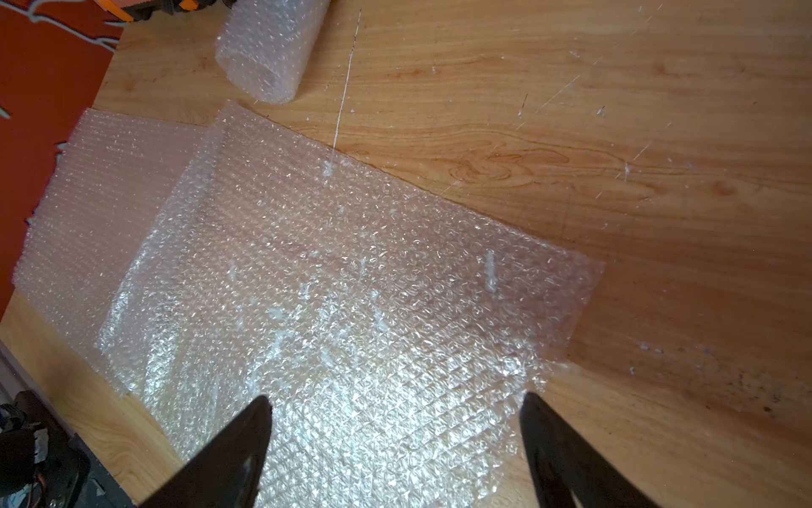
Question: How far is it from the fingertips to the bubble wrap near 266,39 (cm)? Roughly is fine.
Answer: Distance is 31 cm.

